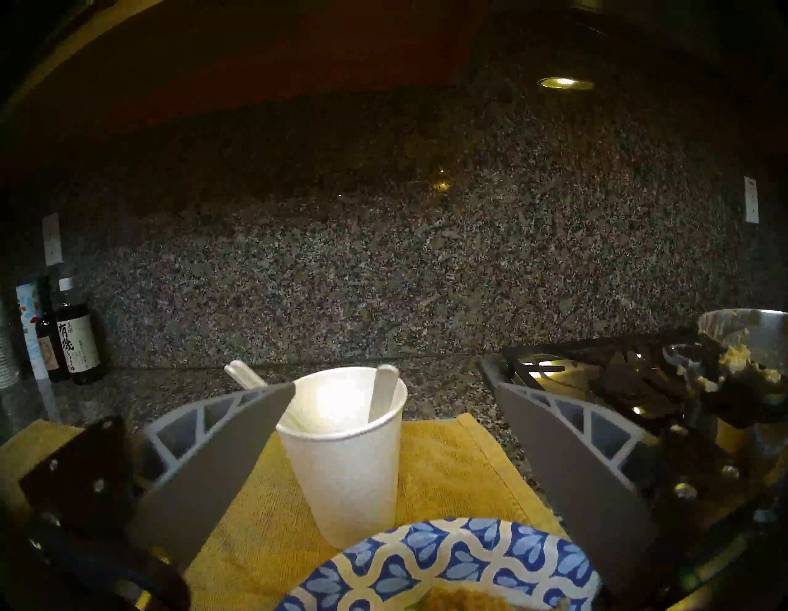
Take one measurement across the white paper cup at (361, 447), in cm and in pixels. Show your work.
Actual size: about 7.2 cm
Opposite edges: (294, 474), (401, 432)
Size in the image = sqrt((401 - 294)^2 + (474 - 432)^2) = 115 px
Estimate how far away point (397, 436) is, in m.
0.179
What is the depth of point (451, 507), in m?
0.214
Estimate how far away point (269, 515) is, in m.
0.213
